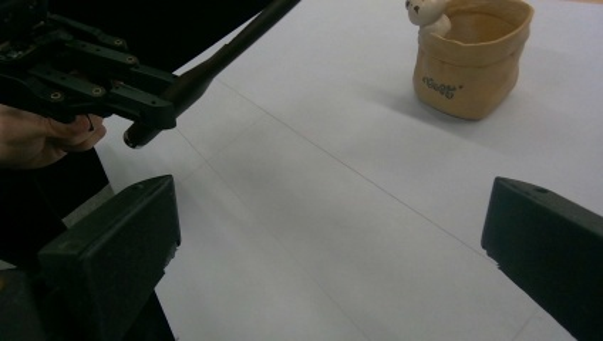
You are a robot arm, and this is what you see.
depth from camera for the spot at column 286, row 81 About 0.404 meters.
What distance separates the spot at column 280, row 51 from the camera? About 0.455 meters.
camera to the spot at column 353, row 139 distance pls About 0.305 meters.
Which of the spot at column 467, row 286 and the spot at column 296, row 290 is at the front, depth-wise? The spot at column 467, row 286.
What's the distance to the spot at column 531, row 212 from the camera position? About 0.076 meters.
